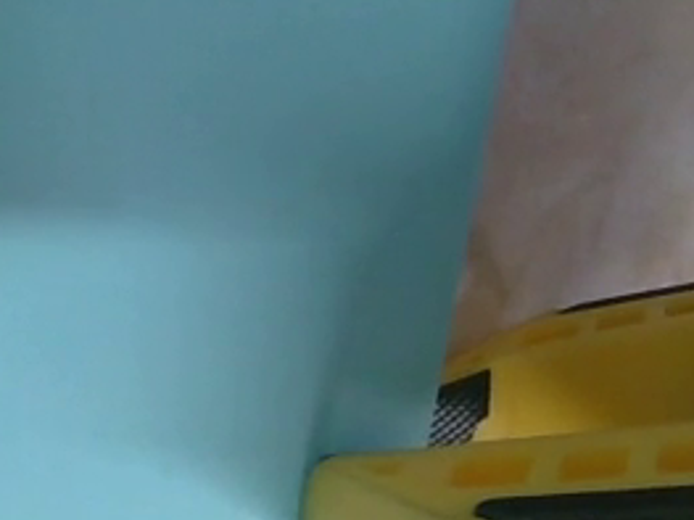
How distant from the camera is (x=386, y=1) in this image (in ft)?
0.474

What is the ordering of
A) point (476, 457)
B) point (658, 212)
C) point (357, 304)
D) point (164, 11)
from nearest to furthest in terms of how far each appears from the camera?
point (164, 11) < point (476, 457) < point (357, 304) < point (658, 212)

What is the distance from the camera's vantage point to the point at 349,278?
0.158 m

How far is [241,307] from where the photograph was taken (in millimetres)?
142

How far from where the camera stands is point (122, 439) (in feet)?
0.434

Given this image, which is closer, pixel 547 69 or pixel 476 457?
pixel 476 457

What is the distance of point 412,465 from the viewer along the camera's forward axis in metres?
0.141

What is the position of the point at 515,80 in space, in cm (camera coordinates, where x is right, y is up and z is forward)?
(2.7, 2.9, 17.5)

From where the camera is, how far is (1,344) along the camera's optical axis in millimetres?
113

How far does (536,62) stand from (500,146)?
1.5cm

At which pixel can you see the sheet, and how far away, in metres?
[120, 267], 0.123 metres

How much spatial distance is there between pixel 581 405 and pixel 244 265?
0.233 ft

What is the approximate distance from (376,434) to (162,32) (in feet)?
0.276

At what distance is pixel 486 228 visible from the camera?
183mm

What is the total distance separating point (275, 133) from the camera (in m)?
0.136

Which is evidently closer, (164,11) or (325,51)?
(164,11)

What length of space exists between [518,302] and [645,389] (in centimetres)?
2.9

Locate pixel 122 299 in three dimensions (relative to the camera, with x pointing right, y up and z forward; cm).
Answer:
(-2.7, -0.5, 12.5)
